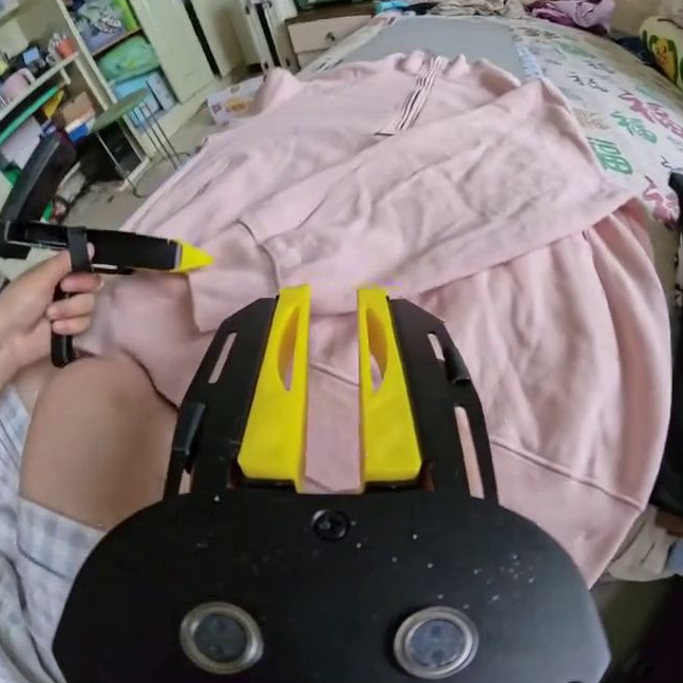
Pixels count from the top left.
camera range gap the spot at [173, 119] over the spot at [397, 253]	1.52 metres.
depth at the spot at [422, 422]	0.07 metres.
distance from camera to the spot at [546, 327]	0.22 metres.
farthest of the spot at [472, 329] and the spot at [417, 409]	The spot at [472, 329].
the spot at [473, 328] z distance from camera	0.23 metres.
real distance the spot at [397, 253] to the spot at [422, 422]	0.23 metres.
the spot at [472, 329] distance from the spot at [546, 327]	0.07 metres.
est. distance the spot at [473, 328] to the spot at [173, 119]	2.84 metres.
